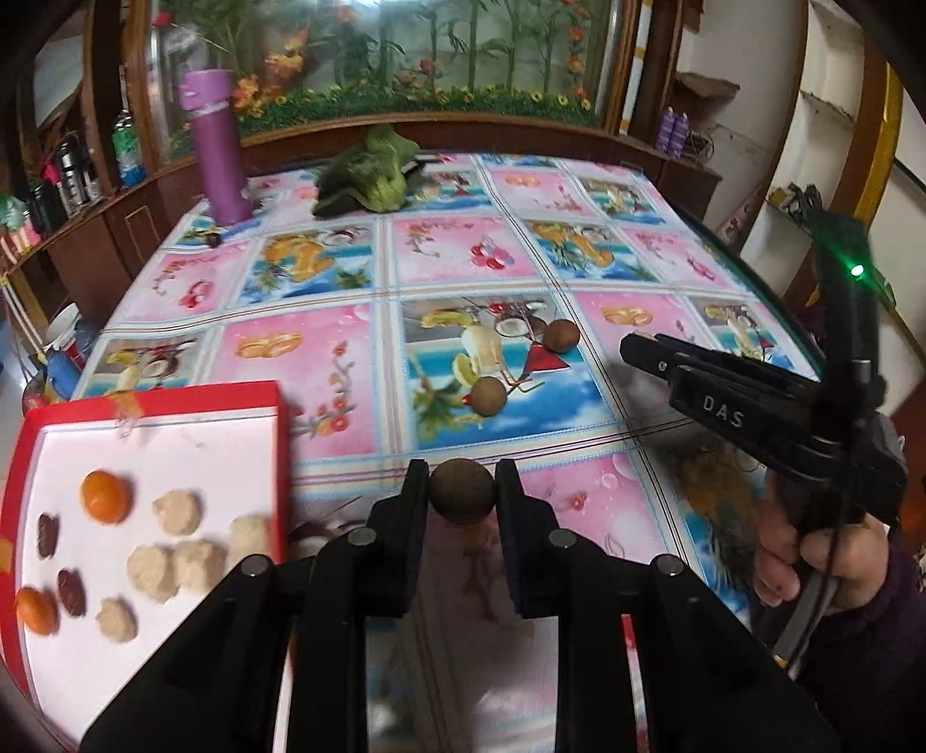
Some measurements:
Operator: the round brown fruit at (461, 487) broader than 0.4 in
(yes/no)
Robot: Yes.
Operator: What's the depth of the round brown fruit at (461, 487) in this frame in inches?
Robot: I'd say 4.3 in.
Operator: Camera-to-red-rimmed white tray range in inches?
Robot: Maybe 6.9 in.
